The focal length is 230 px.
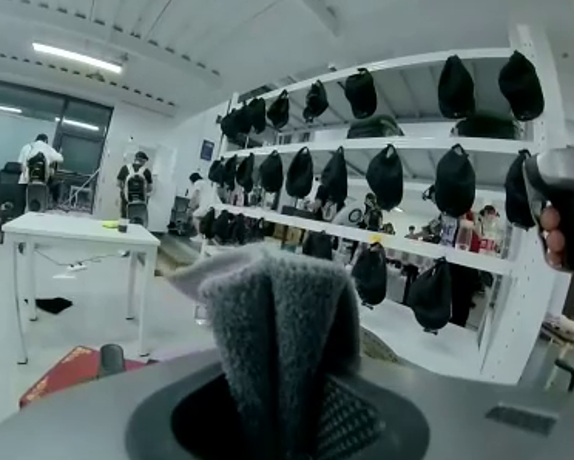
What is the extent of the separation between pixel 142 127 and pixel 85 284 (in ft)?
10.98

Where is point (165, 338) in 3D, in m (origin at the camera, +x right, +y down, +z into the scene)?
(-0.879, 0.808, 1.475)

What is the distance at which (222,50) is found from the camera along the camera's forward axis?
92.68 inches

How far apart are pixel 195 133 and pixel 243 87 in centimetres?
188.2

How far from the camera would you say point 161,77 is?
304.7 cm

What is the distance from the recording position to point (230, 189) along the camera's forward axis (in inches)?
65.30

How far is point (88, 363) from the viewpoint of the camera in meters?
0.28

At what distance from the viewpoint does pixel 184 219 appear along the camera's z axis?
170.25 inches

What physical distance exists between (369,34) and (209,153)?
3976 millimetres

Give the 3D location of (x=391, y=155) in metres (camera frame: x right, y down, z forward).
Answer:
(0.437, -0.310, 0.910)

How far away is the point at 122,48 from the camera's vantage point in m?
1.97

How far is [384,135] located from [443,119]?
611mm

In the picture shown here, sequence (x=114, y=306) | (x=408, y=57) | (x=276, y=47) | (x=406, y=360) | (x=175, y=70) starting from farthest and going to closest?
(x=175, y=70) → (x=276, y=47) → (x=114, y=306) → (x=408, y=57) → (x=406, y=360)

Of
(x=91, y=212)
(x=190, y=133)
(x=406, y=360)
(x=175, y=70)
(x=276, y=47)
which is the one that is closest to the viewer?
(x=406, y=360)

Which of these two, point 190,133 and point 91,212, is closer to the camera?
point 91,212

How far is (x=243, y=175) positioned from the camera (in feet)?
4.95

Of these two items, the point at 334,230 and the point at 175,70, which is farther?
the point at 175,70

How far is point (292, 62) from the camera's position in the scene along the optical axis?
8.081ft

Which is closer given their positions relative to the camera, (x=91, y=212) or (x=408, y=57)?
(x=408, y=57)

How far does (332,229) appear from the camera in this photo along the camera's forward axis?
3.664 feet

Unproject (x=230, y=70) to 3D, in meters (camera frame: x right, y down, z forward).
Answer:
(-0.748, -2.233, 2.787)

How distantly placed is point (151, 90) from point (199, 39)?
199.3 centimetres

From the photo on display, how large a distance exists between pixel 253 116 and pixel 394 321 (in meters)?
1.51
